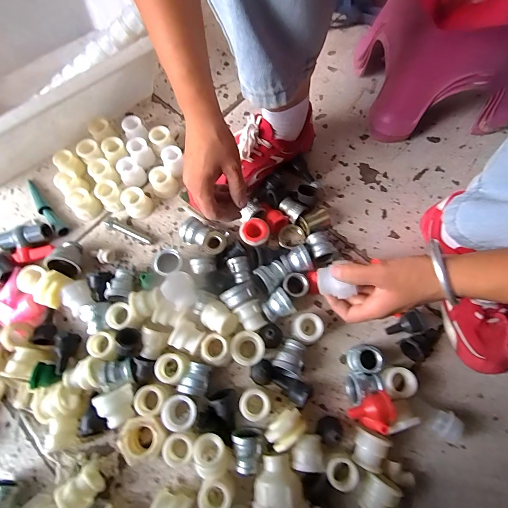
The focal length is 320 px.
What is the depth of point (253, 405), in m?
0.393
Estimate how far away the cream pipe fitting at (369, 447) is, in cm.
38.7
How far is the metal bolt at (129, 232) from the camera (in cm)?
50.6
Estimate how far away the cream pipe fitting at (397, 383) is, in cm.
41.4
